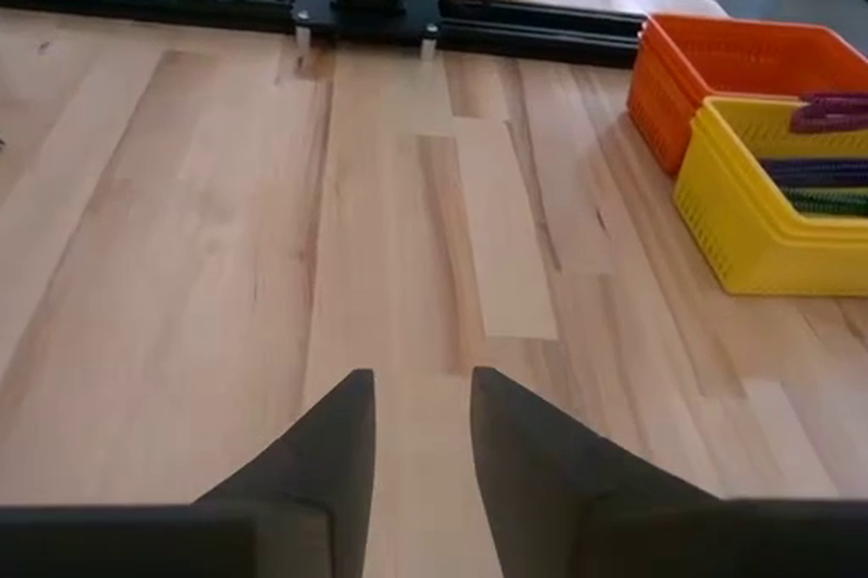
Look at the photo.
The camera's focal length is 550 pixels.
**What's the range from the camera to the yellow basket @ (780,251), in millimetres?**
288

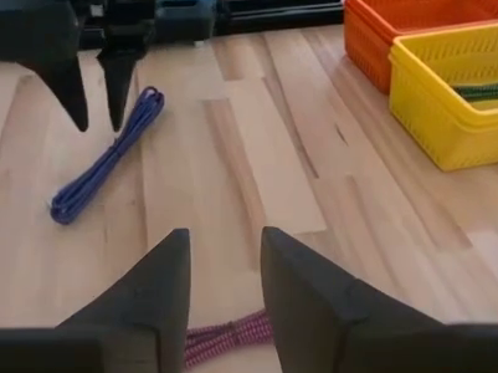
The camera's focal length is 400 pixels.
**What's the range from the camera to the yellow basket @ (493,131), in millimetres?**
292

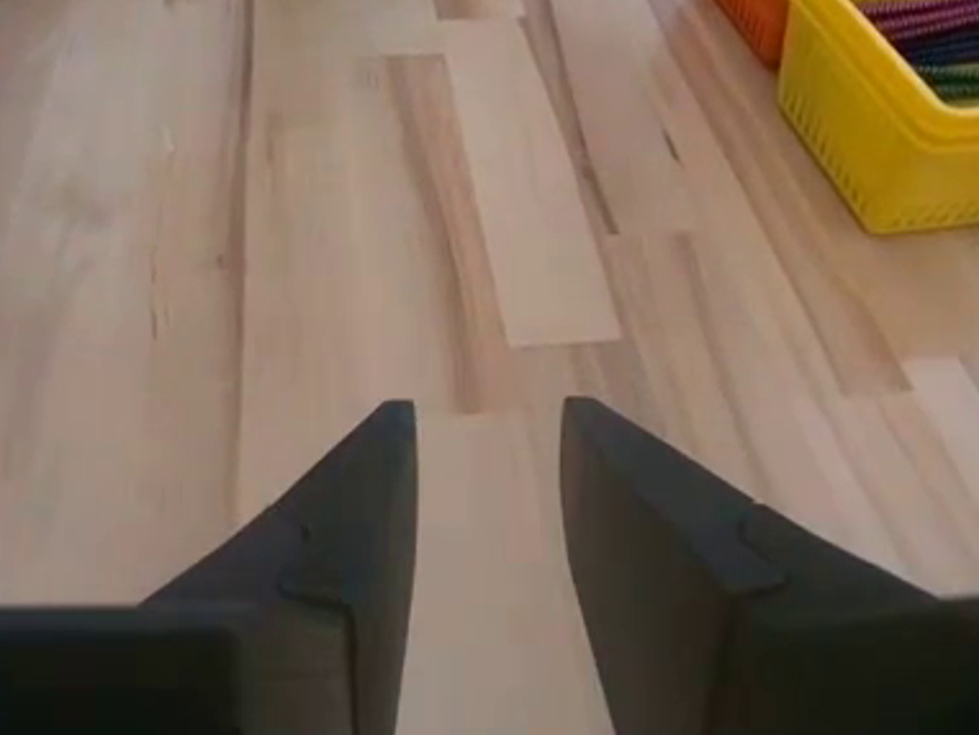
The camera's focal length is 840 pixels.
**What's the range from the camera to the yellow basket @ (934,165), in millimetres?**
292

